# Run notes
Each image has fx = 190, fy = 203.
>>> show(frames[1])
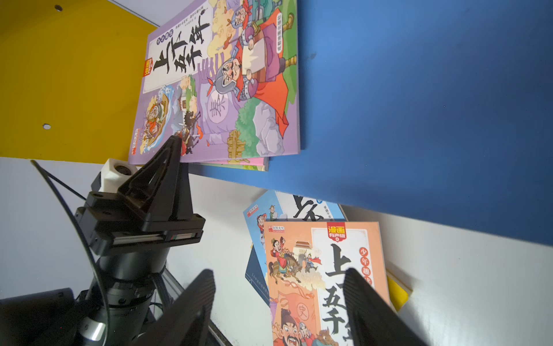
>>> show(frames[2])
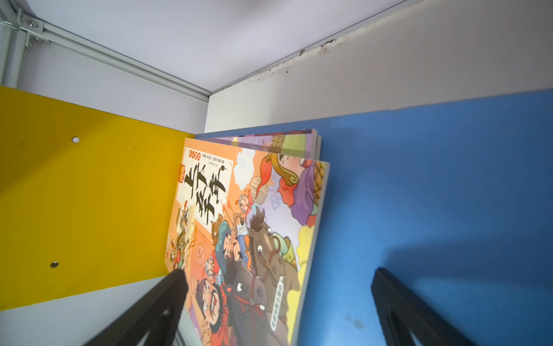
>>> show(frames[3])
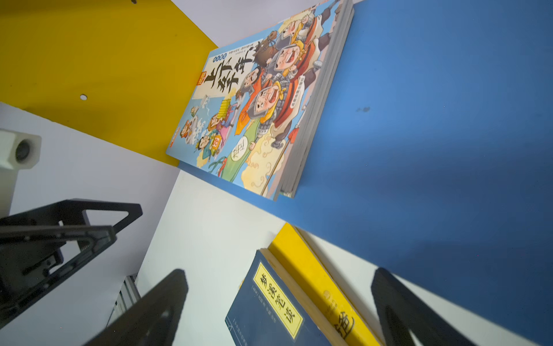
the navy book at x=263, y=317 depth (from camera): 27.4 centimetres.
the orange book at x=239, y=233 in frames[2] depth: 15.3 centimetres.
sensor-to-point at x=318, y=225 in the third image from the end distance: 26.4 centimetres.
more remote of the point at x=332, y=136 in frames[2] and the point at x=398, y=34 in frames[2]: The point at x=398, y=34 in frames[2].
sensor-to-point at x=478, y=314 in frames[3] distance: 8.3 centimetres.
